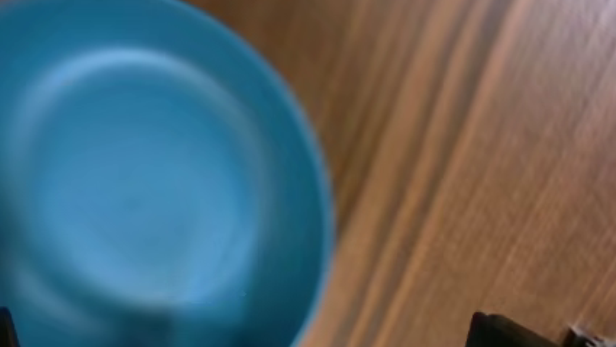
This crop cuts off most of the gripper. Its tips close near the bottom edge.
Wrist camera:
Projected onto the approach axis, the distance from the fingertips to the blue bowl at [107, 199] comes to fifteen centimetres.
I need to move sideways to line up with the blue bowl at [107, 199], and the move is eight centimetres left.
